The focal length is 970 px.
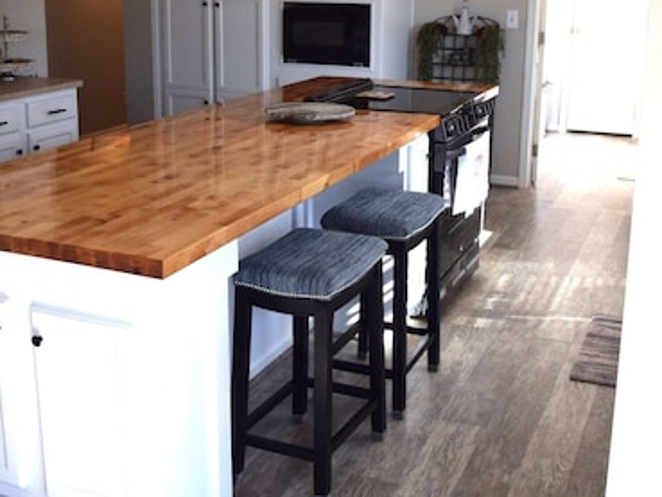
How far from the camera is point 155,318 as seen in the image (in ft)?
7.81

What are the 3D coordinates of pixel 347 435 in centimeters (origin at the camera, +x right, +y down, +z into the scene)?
(5, 58, 303)

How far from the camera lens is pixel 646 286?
1873 millimetres

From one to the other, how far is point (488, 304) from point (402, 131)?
1264 millimetres

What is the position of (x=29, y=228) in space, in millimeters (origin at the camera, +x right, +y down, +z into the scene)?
(-749, -49, 2385)

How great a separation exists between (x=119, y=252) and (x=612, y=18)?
7.45 m

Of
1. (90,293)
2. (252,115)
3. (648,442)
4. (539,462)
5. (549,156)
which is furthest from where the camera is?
(549,156)

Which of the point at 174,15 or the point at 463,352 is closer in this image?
the point at 463,352

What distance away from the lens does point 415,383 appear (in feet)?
12.2

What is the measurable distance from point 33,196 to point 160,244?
639 mm

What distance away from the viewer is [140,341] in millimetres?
2396

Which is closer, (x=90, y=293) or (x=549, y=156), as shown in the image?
(x=90, y=293)

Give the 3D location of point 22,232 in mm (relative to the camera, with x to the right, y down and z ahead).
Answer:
(-757, -40, 2354)

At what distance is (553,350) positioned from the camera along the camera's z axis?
4.05 metres

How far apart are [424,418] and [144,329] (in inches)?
54.3

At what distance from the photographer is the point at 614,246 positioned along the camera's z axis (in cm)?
550

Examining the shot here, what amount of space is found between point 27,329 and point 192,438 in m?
0.53

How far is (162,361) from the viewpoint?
8.05ft

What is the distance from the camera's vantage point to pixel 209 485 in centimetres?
277

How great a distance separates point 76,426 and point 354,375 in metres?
1.42

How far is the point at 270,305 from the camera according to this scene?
9.28ft

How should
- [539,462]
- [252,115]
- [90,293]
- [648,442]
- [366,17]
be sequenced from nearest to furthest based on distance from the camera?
[648,442], [90,293], [539,462], [252,115], [366,17]

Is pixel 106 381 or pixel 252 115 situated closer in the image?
pixel 106 381
